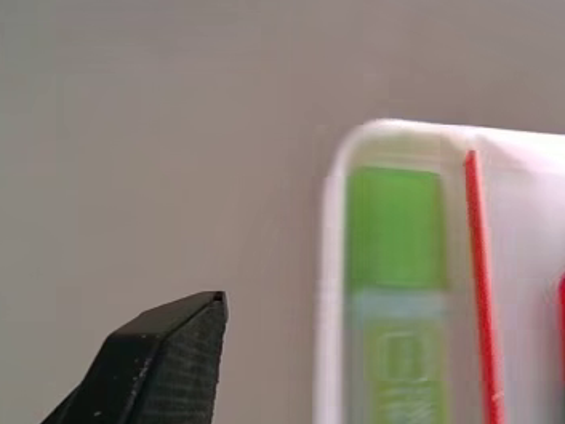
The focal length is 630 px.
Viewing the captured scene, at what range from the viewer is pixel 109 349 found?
0.077m

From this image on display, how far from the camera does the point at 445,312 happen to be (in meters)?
0.173

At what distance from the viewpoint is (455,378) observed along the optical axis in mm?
165

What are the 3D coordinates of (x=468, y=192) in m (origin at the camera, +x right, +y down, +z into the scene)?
(0.057, -0.006, 0.189)

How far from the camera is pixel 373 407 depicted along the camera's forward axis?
0.162m

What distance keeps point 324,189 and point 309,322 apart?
0.144 ft

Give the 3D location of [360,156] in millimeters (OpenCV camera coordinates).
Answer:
(24, -17, 190)

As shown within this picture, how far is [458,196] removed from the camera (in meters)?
0.188

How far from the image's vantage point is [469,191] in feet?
0.614

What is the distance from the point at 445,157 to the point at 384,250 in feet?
0.118

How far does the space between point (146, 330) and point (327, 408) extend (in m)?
0.097

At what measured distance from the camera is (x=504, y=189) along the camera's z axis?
18.8 centimetres

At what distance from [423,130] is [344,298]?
57 millimetres

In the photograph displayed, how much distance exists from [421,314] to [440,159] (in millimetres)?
49

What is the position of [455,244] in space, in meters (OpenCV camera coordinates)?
(0.051, 0.009, 0.182)

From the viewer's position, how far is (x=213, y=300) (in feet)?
0.328

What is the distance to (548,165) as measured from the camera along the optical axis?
0.191m
